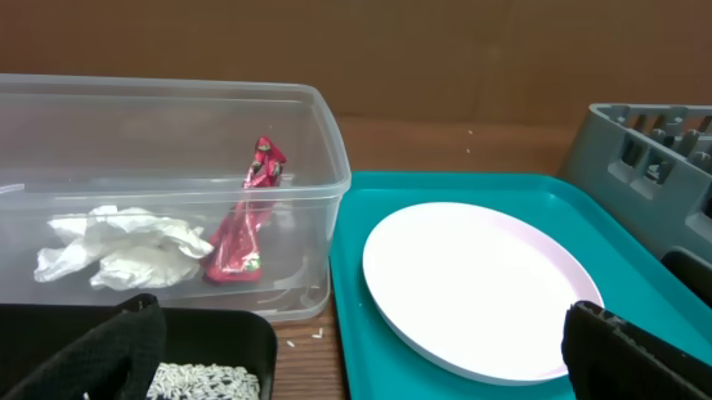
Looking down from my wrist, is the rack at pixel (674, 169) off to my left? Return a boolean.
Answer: False
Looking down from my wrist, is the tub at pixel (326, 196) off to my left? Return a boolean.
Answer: True
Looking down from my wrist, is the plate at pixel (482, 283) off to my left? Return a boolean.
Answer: False
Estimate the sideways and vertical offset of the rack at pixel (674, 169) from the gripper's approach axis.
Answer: The in-plane displacement from the gripper axis to the rack at pixel (674, 169) amounts to 28.9 cm right and 9.8 cm down.
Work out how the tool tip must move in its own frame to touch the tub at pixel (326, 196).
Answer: In the gripper's own frame, the offset from the fingertips to the tub at pixel (326, 196) is 2.4 cm left, 5.7 cm down and 15.5 cm forward.
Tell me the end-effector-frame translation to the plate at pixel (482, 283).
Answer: Move 9.5 cm right, 16.0 cm down and 19.3 cm forward.
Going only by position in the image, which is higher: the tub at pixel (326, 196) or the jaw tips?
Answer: In the image, the tub at pixel (326, 196) appears higher than the jaw tips.
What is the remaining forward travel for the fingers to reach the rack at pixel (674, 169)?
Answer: Estimated 27.9 cm.
